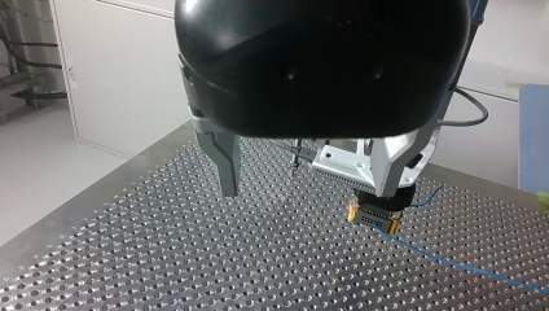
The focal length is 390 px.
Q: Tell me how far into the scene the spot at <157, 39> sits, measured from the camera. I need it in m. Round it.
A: 1.5 m.
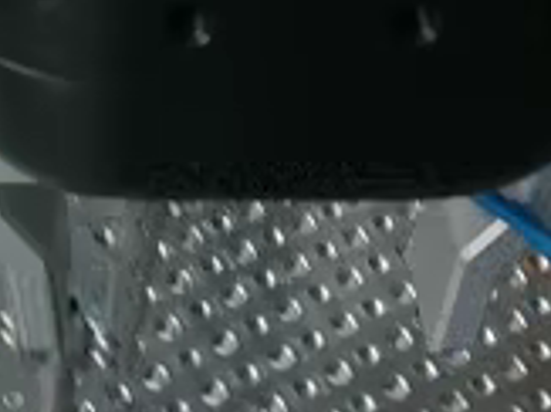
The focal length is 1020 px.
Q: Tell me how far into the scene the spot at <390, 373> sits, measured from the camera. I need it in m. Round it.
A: 0.4 m.
